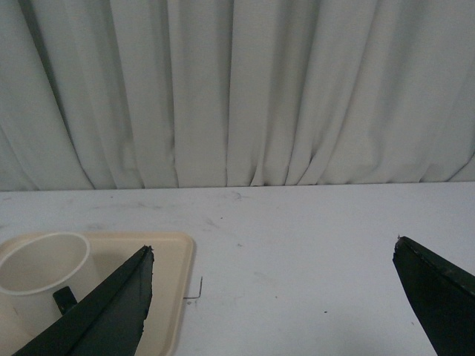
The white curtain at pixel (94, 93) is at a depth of 48 centimetres.
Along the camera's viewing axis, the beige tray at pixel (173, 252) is 47 centimetres out.
